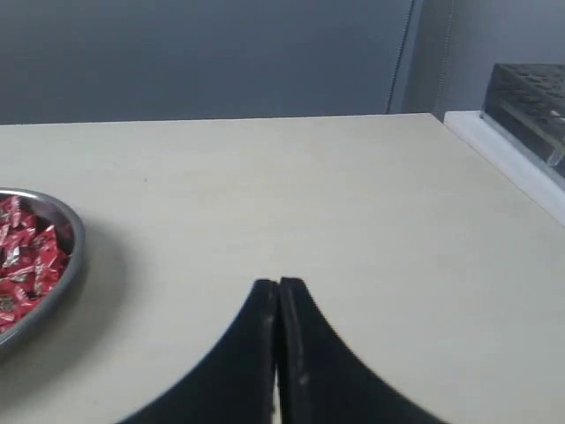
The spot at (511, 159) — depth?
569 millimeters
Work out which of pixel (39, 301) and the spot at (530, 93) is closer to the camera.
pixel (39, 301)
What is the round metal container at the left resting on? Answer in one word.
Table
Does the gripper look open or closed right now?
The gripper looks closed, with its two dark fingers together.
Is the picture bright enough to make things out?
Yes, the scene is evenly lit and easy to make out.
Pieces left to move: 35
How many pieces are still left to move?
There are 35 pieces left to move.
